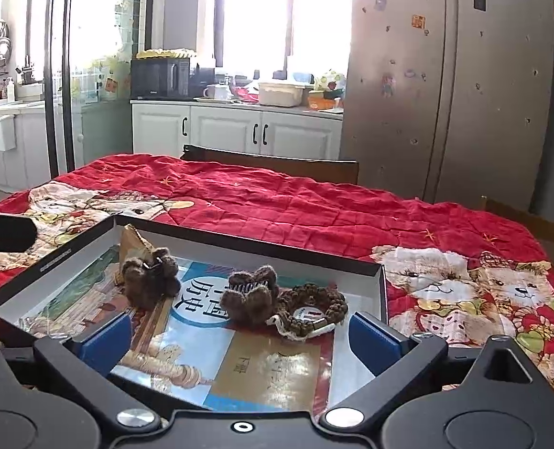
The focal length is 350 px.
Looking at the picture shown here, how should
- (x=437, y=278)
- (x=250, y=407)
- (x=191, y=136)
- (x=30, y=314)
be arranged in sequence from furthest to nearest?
(x=191, y=136)
(x=437, y=278)
(x=30, y=314)
(x=250, y=407)

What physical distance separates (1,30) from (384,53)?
3.837m

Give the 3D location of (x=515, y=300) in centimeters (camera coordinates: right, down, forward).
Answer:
(29.9, 9.2, 36.2)

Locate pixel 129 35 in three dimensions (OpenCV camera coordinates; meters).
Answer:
(-0.993, -1.331, 2.069)

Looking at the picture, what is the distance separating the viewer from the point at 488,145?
127.5cm

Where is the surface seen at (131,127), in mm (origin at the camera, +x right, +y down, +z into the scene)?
(-999, -682, 2270)

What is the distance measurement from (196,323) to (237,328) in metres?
0.036

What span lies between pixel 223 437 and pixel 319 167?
2.782ft

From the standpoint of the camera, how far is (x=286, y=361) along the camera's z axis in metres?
0.264

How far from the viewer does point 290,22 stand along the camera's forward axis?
2.079m

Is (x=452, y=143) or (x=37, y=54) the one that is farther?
(x=37, y=54)

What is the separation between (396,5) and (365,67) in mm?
309

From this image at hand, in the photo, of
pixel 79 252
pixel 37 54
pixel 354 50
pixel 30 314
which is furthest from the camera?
pixel 37 54

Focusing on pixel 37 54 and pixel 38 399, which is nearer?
pixel 38 399

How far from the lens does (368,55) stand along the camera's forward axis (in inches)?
51.25

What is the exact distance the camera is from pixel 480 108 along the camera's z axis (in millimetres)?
1238

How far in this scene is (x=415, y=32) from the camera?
1207mm

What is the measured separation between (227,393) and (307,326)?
0.088 metres

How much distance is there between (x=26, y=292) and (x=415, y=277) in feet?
1.392

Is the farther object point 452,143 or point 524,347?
point 452,143

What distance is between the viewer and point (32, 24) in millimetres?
2616

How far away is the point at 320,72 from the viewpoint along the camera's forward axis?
2.051m

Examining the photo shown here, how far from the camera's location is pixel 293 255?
0.371m
